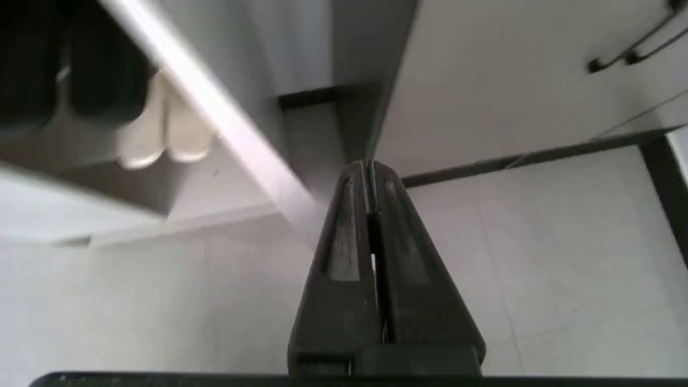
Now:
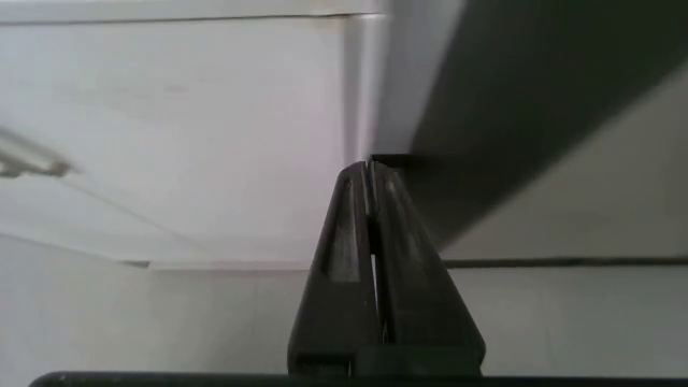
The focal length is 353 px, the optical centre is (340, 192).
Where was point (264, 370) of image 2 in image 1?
[225, 321]
